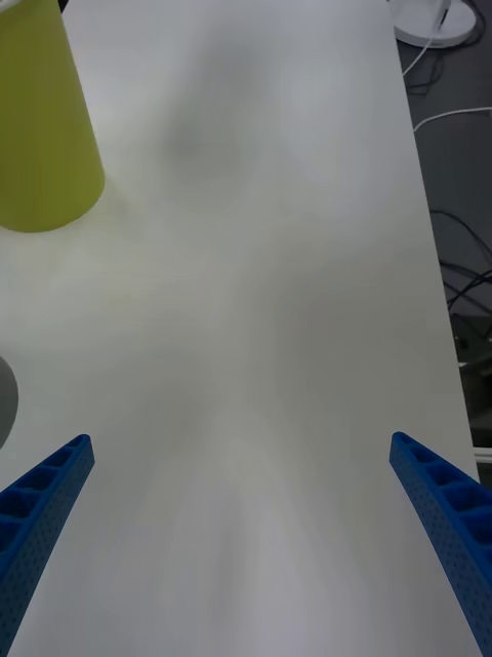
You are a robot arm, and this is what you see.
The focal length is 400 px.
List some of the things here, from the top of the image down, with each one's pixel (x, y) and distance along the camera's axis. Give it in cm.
1. white round base: [414, 22], 201.7 cm
2. black cable: [421, 89], 188.7 cm
3. yellow-green cup: [51, 171], 43.3 cm
4. black cable: [462, 270], 141.2 cm

